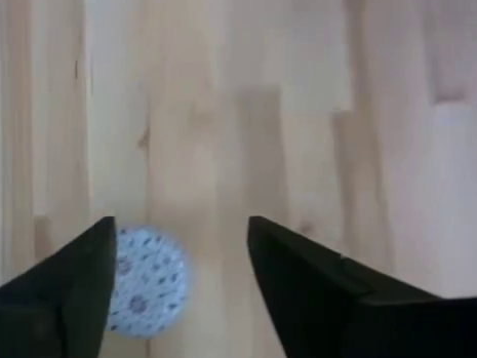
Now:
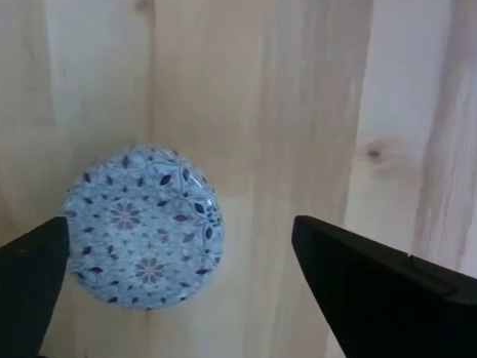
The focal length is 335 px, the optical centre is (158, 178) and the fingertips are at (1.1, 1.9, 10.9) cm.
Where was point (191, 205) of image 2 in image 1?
[161, 259]
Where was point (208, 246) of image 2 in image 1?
[175, 287]
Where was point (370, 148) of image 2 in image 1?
[302, 227]
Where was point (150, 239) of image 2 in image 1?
[138, 282]
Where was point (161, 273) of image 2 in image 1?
[145, 306]
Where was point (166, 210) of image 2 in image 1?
[146, 262]
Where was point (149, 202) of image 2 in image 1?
[137, 256]
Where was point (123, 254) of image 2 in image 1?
[122, 292]
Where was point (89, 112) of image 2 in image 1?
[110, 207]
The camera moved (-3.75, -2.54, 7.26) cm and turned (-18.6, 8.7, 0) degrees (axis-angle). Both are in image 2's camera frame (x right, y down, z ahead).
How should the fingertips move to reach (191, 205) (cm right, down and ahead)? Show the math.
Match in image 1: (161, 259)
Lens distortion: small
Corrected for the turn = (161, 259) rotated by (18.6, -8.7, 0) degrees = (110, 149)
Disparity in x = 110 - 191 = -81 px
Pixels from centre = 110 - 158 = -48 px
Depth = (focal length * move right - pixels from centre * move ahead) / disparity = (335 * (-3.75) - (-48) * 7.26) / (-81) = (-1256.25 - (-348.48)) / (-81) = -907.77 / (-81) = 11.2 cm
Right of the camera = (x - centre x) * depth / focal length = (191 - 158) * 11.2 / 335 = 1.1 cm
Down from the camera = (y - centre y) * depth / focal length = (205 - 178) * 11.2 / 335 = 0.9 cm
From the fingertips = (right, down, depth) - fingertips = (1.1, 0.9, 11.2) - (1.1, 1.9, 10.9) = (0.0, -1.0, 0.3) cm
If I closed now, would that point be between the fingertips? maybe
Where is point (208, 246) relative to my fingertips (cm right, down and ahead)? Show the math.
Match in image 1: (175, 287)
Lens distortion: small
Corrected for the turn = (175, 287) rotated by (18.6, -8.7, 0) degrees = (124, 175)
Disparity in x = 124 - 208 = -84 px
Pixels from centre = 124 - 158 = -34 px
Depth = (focal length * move right - pixels from centre * move ahead) / disparity = (335 * (-3.75) - (-34) * 7.26) / (-84) = (-1256.25 - (-246.84)) / (-84) = -1009.41 / (-84) = 12.0 cm
Right of the camera = (x - centre x) * depth / focal length = (208 - 158) * 12.0 / 335 = 1.8 cm
Down from the camera = (y - centre y) * depth / focal length = (246 - 178) * 12.0 / 335 = 2.4 cm
From the fingertips = (right, down, depth) - fingertips = (1.8, 2.4, 12.0) - (1.1, 1.9, 10.9) = (0.7, 0.5, 1.1) cm
If I closed now, would that point be between the fingertips? maybe
